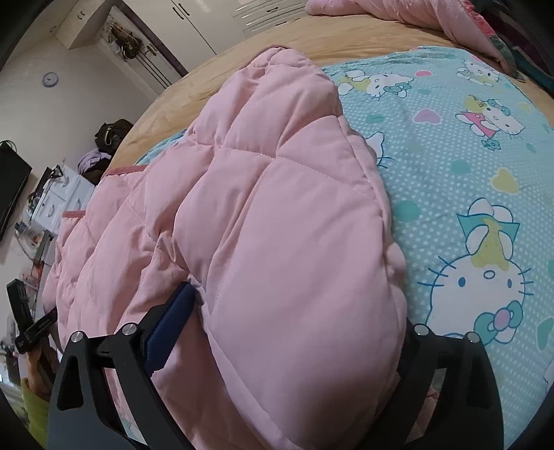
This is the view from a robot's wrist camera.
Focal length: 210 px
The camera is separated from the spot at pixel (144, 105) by 86 inches.
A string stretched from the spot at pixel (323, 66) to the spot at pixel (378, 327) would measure 18 inches.
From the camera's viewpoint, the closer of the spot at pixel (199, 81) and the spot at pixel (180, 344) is the spot at pixel (180, 344).
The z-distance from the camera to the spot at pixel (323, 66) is 13 inches.
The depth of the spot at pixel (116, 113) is 68 inches.
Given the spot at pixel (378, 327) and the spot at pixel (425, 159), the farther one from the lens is the spot at pixel (425, 159).
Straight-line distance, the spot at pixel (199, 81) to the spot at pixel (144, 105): 91 inches.
